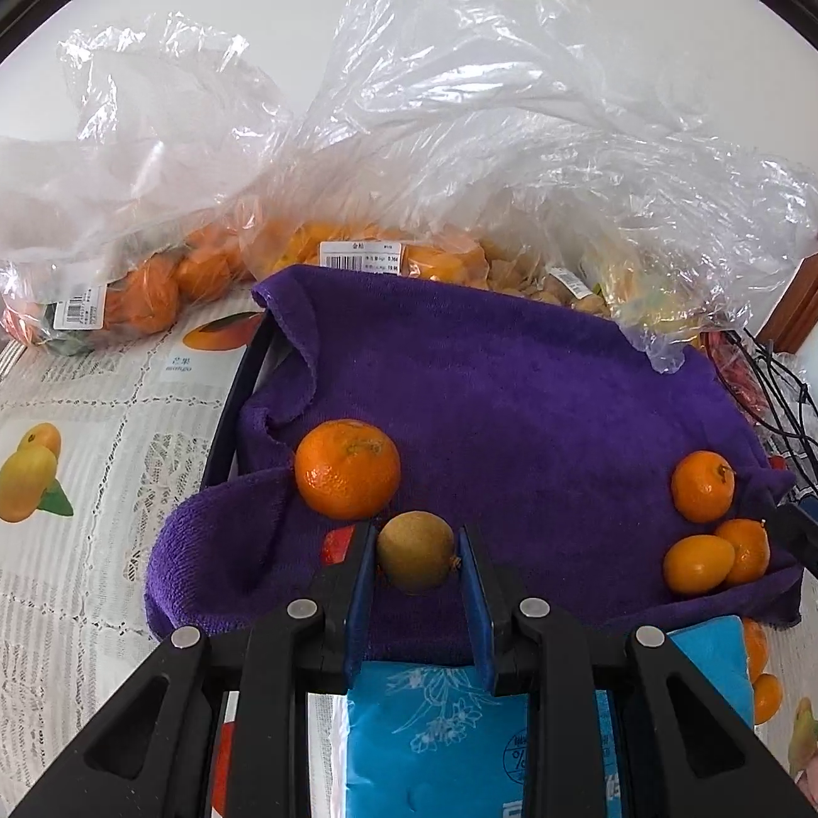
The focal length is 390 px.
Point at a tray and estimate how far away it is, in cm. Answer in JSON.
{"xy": [239, 391], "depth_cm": 15.4}
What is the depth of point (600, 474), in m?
0.201
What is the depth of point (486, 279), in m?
0.243
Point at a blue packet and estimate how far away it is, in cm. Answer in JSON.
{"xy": [442, 735], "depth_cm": 7.0}
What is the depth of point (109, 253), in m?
0.137
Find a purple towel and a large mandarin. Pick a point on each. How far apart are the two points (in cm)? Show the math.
Purple towel: pixel (486, 403), depth ≈ 21.6 cm
Large mandarin: pixel (348, 469), depth ≈ 13.9 cm
Difference in the image plane ≈ 7.1 cm
Depth difference = 21.6 - 13.9 = 7.7 cm
Total distance = √(difference in the image plane² + depth difference²) = √(7.1² + 7.7²) = 10.5 cm
